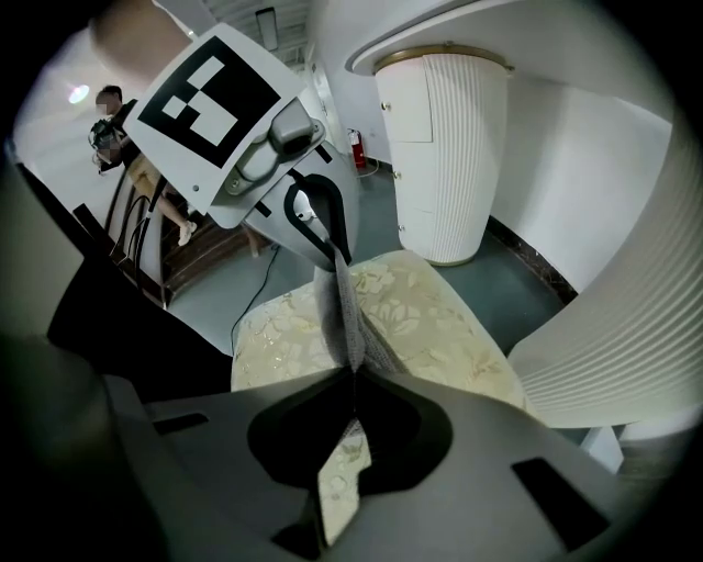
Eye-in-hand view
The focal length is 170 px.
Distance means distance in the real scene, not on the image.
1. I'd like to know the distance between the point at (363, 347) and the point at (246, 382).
around 12.2 centimeters
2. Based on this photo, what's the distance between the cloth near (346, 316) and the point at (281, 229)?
around 8.9 centimeters
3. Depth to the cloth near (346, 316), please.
around 13.3 centimeters
